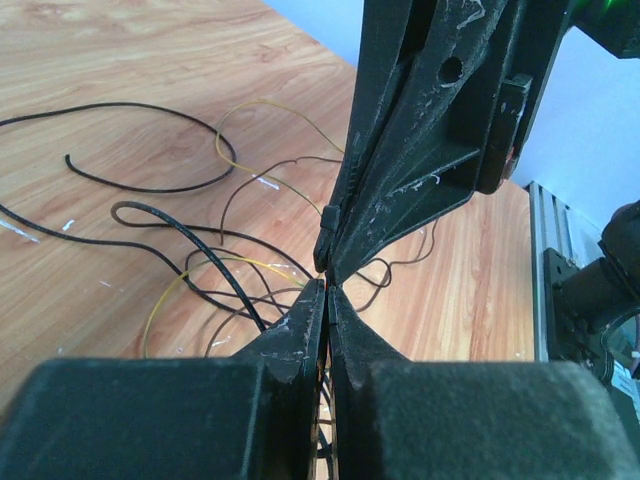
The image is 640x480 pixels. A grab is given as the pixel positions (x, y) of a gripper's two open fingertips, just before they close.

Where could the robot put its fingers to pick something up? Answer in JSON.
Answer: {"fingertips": [[164, 286], [215, 241]]}

